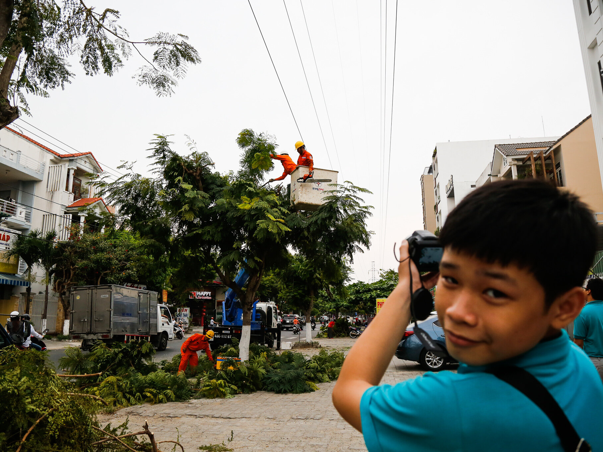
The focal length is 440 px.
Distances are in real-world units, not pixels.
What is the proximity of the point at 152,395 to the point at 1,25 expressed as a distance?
6.74m

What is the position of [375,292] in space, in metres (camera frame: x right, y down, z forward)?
(6.14, 5.54, 37.16)

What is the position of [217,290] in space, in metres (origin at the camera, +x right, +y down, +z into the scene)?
(-9.72, 7.43, 51.10)

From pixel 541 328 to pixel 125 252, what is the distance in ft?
96.2

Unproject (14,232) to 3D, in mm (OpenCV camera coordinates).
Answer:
(-15809, 360, 24223)

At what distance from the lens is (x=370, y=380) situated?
39.5 inches

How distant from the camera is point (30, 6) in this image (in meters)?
5.48

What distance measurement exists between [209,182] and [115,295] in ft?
30.2

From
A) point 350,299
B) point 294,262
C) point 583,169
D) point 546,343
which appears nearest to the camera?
point 546,343

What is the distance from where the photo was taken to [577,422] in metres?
0.86

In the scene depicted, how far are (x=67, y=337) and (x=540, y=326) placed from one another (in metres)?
29.0

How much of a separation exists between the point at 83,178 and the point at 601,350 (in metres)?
35.9

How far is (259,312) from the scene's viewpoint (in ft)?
70.0

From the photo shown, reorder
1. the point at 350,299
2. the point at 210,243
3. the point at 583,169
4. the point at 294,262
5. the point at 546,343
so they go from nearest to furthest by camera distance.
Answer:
1. the point at 546,343
2. the point at 210,243
3. the point at 294,262
4. the point at 583,169
5. the point at 350,299

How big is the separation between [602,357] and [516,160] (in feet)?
73.3

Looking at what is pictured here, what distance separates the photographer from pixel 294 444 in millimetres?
5695

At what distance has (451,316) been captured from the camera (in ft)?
2.90

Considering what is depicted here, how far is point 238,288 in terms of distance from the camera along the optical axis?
39.5 feet

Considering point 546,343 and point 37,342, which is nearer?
point 546,343

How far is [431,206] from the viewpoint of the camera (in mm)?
60472

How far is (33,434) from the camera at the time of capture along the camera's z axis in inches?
132

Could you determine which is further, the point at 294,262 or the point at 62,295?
the point at 62,295

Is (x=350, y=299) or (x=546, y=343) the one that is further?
(x=350, y=299)
